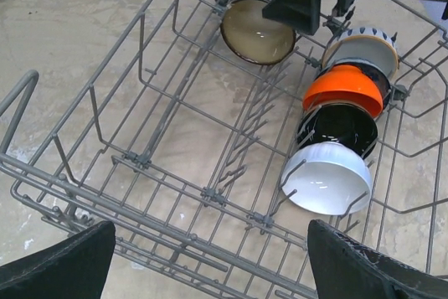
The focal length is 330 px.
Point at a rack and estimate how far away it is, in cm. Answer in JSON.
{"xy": [213, 226], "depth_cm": 45.6}
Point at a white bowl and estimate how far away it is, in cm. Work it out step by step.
Pixel: (333, 176)
Edge pixels: (281, 178), (371, 178)
Apparent span = 371 - 281 = 90 px
Physical span ≈ 11.2 cm
Depth = focal length * physical span / apparent span = 330 * 11.2 / 90 = 41.1 cm
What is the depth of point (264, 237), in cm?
47.1
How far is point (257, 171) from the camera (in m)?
0.503
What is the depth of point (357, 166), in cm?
39.3
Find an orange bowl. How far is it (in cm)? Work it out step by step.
Pixel: (344, 82)
Edge pixels: (311, 85), (380, 93)
Apparent span = sqrt((380 - 311)^2 + (93 - 85)^2) = 69 px
Physical span ≈ 9.3 cm
Depth = focal length * physical span / apparent span = 330 * 9.3 / 69 = 44.5 cm
